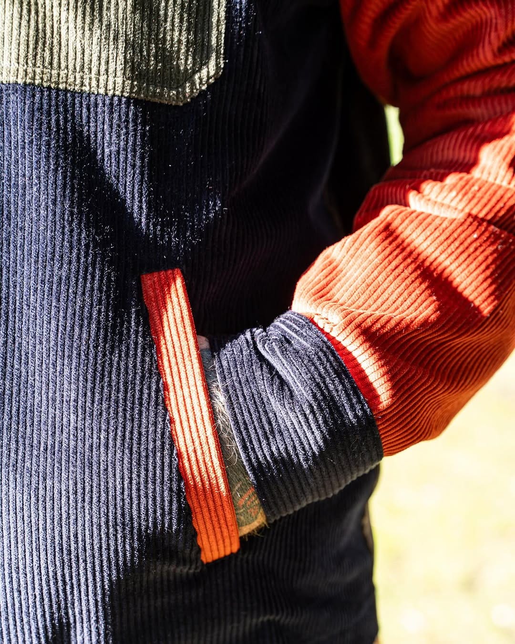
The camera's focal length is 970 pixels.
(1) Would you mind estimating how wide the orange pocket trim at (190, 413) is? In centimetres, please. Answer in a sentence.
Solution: The orange pocket trim at (190, 413) has a width of 2.2 centimetres.
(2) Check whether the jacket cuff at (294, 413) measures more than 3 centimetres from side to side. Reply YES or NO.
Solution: YES
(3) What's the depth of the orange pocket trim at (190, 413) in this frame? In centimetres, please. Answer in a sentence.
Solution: Measured from the camera, the orange pocket trim at (190, 413) is 53.1 centimetres away.
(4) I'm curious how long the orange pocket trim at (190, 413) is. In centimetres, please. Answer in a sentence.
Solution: Along its longest axis, the orange pocket trim at (190, 413) measures 15.9 centimetres.
